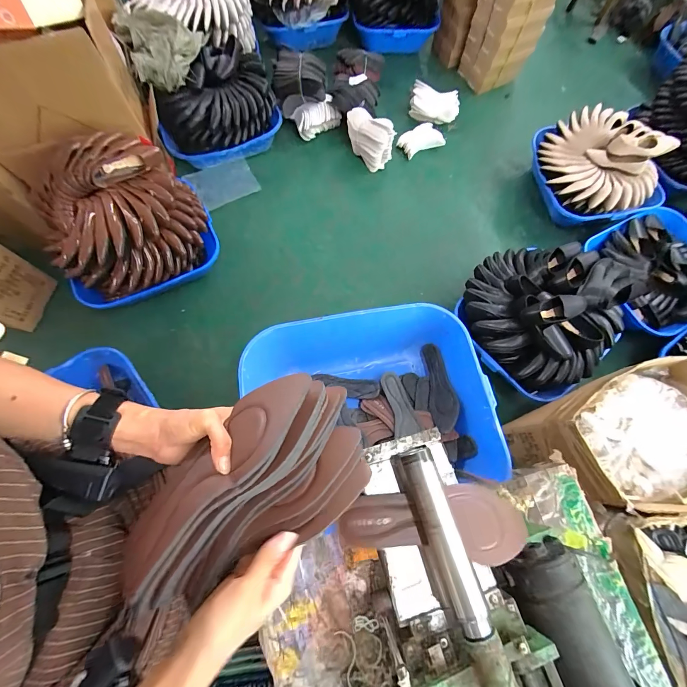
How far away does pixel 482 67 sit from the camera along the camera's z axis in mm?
1701

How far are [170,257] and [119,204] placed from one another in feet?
0.785

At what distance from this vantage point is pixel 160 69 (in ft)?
4.315

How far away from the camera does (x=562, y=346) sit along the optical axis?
109.9 cm

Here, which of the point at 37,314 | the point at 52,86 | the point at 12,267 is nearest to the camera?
the point at 52,86

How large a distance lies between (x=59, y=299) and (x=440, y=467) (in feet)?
5.507

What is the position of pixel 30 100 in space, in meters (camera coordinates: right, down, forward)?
(-1.098, -0.853, 1.127)

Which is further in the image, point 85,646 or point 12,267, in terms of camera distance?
point 12,267

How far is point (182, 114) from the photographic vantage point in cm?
154.3

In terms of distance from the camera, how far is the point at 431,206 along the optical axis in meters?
1.671

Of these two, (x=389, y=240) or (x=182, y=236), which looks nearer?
(x=182, y=236)

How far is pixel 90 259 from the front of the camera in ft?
3.840

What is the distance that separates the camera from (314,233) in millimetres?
1645

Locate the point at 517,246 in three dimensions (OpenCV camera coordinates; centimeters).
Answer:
(83.5, -46.5, 154.2)

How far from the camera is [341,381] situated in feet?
3.059

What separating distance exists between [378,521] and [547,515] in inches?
16.46

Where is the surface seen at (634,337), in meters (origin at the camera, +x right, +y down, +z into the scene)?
(1.208, -0.023, 1.334)

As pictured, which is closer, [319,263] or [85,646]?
[85,646]

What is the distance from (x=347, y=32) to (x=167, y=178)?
138.4 centimetres

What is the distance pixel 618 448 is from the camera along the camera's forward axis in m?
0.937

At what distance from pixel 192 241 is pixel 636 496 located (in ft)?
5.609

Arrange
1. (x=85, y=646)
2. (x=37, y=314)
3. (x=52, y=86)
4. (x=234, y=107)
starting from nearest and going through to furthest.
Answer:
(x=85, y=646) < (x=52, y=86) < (x=37, y=314) < (x=234, y=107)

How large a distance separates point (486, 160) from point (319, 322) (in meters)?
1.491
